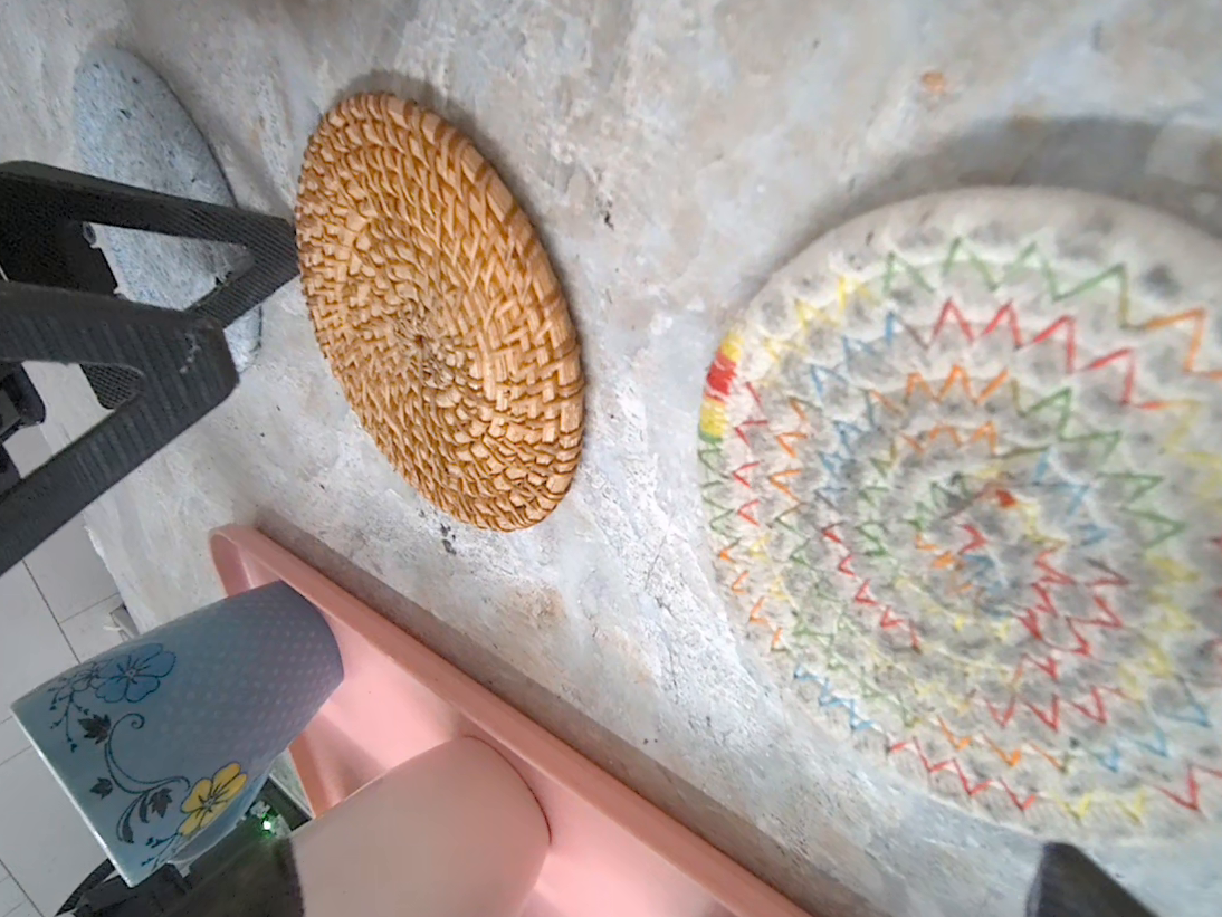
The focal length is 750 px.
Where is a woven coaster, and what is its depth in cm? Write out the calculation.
Pixel: (1066, 498)
Opposite edges: (1022, 189), (1115, 837)
Size in the image = sqrt((1115 - 1022)^2 + (837 - 189)^2) = 655 px
Real size: about 10.1 cm
Depth = focal length * real size / size in the image = 750 * 10.1 / 655 = 11.6 cm
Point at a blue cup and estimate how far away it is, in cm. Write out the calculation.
Pixel: (164, 726)
Opposite edges: (149, 632), (249, 800)
Size in the image = sqrt((249 - 149)^2 + (800 - 632)^2) = 196 px
Real size: about 7.7 cm
Depth = focal length * real size / size in the image = 750 * 7.7 / 196 = 29.5 cm
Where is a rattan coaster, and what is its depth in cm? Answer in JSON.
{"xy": [440, 316], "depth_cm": 18.8}
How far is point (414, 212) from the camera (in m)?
0.18
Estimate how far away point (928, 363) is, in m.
0.11
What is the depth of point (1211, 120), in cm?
8.6
